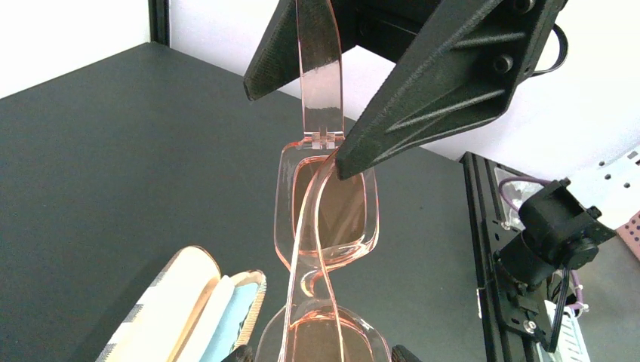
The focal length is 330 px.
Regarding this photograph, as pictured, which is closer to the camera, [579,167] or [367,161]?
[367,161]

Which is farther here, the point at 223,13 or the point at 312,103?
the point at 223,13

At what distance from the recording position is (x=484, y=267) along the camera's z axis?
1.526 feet

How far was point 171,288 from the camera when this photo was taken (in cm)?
28.6

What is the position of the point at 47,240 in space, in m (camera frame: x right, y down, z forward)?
(-0.278, 0.058, 0.327)

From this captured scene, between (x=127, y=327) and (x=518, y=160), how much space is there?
748 mm

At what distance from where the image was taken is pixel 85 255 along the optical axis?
0.328 m

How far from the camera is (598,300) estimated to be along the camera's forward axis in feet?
1.587

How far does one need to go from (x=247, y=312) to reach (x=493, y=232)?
16.21 inches

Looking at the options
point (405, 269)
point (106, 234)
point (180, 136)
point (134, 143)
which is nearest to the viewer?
point (106, 234)

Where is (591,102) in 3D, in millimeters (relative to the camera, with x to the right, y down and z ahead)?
(499, -151, 603)

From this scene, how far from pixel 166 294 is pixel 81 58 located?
1.658 ft

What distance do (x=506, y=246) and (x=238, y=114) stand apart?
0.475m

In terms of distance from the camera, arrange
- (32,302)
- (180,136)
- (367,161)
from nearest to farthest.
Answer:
(367,161)
(32,302)
(180,136)

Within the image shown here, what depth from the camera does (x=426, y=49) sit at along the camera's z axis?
10.4cm

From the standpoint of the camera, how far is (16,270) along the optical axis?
0.301 metres

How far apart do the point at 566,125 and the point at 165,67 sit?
0.789 meters

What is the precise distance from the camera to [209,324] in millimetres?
290

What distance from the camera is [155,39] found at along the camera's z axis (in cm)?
72.0

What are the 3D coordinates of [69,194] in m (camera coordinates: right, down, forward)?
(-0.291, 0.012, 0.373)

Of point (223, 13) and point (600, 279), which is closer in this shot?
point (600, 279)

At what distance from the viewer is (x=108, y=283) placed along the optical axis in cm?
31.4

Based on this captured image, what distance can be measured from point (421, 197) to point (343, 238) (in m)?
0.450
